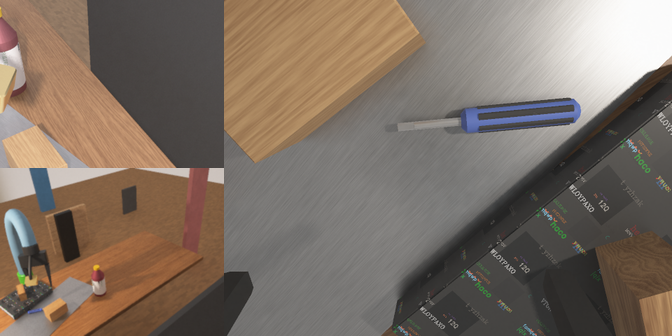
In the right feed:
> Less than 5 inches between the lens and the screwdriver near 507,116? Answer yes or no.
no
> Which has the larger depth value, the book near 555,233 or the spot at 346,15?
the book near 555,233
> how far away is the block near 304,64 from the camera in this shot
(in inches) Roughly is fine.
6 inches
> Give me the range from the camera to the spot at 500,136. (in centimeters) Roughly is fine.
21 centimeters
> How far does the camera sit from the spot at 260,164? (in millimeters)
214 millimeters
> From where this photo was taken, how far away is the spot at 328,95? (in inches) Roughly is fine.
6 inches
